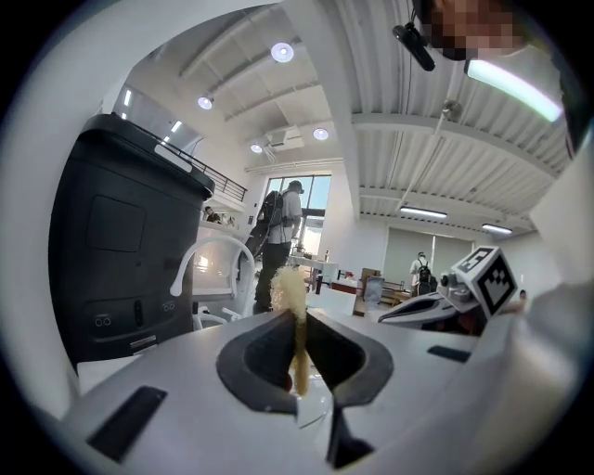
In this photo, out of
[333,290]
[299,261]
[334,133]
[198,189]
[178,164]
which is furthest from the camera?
[334,133]

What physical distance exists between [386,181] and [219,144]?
19.818 feet

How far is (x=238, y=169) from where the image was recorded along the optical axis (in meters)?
5.78

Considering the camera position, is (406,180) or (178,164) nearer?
(178,164)

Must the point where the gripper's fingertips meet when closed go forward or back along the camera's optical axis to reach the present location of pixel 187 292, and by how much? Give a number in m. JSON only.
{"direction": "forward", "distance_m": 0.329}

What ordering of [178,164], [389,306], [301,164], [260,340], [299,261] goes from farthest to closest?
1. [301,164]
2. [389,306]
3. [299,261]
4. [178,164]
5. [260,340]

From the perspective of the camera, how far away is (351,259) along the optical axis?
4387 millimetres

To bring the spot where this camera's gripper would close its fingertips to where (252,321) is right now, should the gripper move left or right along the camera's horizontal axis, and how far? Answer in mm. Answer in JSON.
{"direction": "left", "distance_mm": 37}

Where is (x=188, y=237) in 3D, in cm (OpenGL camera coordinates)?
(-40.6, 0.1, -43.6)

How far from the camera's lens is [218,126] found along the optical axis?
418.4 centimetres

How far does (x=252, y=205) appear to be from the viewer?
612.1 cm

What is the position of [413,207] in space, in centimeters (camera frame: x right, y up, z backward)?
(266.5, 69.5, -264.9)

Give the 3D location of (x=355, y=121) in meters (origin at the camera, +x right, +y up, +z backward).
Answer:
(0.670, 1.362, -1.275)

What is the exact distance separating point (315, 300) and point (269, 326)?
1.10 m

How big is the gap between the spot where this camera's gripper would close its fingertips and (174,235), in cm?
48.9

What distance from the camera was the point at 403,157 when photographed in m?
1.71

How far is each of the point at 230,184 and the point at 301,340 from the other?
22.018ft

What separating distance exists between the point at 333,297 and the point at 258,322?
51.28 inches

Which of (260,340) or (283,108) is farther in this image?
(283,108)

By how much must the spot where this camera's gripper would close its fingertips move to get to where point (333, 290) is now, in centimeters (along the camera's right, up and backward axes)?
(38.0, -54.2, -134.5)

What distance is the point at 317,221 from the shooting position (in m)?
5.18

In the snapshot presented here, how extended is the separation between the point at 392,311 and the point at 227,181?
21.824 feet

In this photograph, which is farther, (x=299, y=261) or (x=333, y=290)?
(x=299, y=261)

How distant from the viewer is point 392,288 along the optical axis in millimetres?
3688

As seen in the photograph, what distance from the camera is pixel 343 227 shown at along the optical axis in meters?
4.62

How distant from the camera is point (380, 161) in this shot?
2.02 meters

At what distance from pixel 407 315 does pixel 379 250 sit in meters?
4.73
